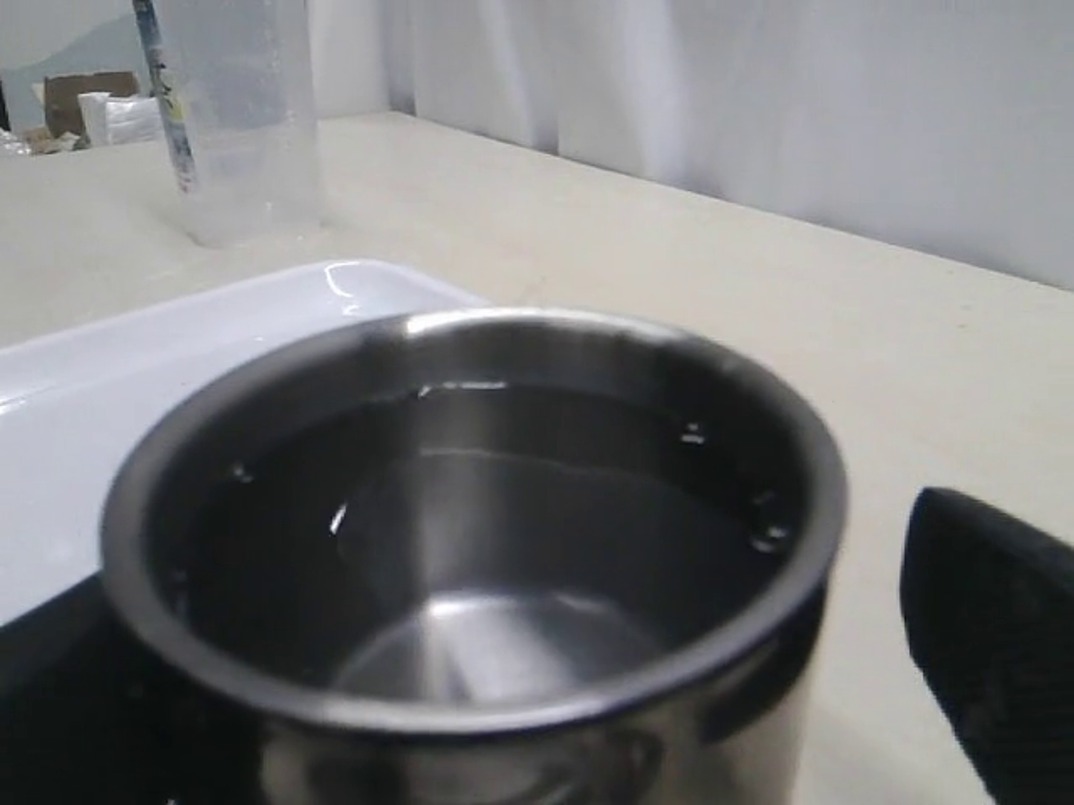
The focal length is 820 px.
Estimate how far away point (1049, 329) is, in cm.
30.6
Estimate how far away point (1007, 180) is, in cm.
35.0
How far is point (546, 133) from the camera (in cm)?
58.4
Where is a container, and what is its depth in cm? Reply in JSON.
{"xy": [475, 557], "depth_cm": 12.3}
